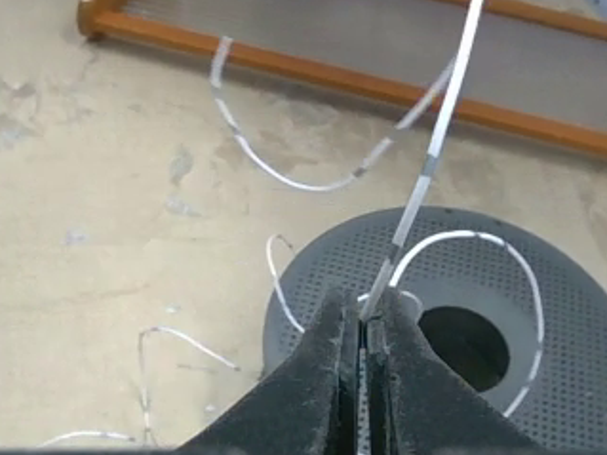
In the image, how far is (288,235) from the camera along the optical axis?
1.817 ft

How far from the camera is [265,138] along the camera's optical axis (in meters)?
0.617

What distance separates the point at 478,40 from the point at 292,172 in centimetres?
24.7

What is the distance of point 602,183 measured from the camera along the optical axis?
2.028ft

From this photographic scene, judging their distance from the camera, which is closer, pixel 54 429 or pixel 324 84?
pixel 54 429

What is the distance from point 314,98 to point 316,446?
0.591 metres

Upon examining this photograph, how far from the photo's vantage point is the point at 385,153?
619mm

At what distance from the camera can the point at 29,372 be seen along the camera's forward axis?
0.466 metres

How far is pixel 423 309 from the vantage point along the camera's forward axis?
0.436 meters

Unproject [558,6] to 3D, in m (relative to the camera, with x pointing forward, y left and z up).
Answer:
(0.804, -0.255, 0.221)

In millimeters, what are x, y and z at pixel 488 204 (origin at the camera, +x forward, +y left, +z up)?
(591, -134, 17)

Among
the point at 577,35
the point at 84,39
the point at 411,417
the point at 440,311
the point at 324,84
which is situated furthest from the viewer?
the point at 577,35

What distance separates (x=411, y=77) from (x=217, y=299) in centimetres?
28.0

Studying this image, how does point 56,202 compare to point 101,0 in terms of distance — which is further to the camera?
point 101,0

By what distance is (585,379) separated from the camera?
1.354 ft

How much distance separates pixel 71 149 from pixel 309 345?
50.9 centimetres

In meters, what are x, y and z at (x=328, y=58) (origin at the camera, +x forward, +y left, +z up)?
(0.689, -0.021, 0.141)

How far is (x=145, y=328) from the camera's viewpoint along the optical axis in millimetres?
492

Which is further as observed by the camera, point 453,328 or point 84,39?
point 84,39

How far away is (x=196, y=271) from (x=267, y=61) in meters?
0.200

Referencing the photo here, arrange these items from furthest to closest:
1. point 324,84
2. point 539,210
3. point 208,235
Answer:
1. point 324,84
2. point 539,210
3. point 208,235

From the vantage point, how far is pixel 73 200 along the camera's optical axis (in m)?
0.557

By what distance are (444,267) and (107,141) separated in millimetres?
273
